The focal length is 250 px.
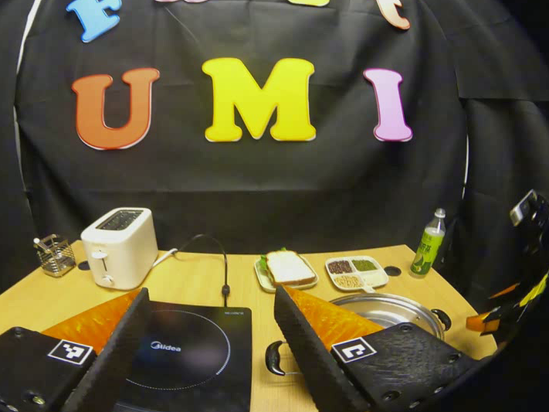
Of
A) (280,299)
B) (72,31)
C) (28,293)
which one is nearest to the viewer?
(280,299)

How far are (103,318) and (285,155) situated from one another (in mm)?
678

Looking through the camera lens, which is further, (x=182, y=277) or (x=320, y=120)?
(x=320, y=120)

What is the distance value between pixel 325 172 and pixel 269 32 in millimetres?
531

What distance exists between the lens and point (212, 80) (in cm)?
61.6

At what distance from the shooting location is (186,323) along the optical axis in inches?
14.01

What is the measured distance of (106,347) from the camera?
66 mm

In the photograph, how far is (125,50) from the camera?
52.5 centimetres

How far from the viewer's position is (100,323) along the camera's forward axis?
83 mm

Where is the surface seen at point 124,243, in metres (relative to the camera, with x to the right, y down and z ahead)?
(-0.295, 0.094, 0.425)

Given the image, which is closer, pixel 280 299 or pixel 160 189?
pixel 280 299

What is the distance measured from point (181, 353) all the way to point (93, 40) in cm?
102.1

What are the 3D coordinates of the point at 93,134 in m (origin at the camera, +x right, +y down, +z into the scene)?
(-0.554, -0.253, 0.586)

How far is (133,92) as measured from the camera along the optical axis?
577mm

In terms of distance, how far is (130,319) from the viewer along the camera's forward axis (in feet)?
0.310

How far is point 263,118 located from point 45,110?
0.764m

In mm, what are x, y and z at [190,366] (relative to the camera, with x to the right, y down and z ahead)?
(-99, 265, 267)

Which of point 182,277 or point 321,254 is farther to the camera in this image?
point 321,254

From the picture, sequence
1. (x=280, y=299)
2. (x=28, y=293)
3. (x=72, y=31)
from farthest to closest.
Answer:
(x=72, y=31) → (x=28, y=293) → (x=280, y=299)

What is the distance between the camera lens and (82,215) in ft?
2.137

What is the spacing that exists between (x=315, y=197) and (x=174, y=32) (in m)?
0.746

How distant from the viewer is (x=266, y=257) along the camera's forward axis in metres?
0.613

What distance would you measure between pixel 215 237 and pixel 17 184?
74.5 centimetres
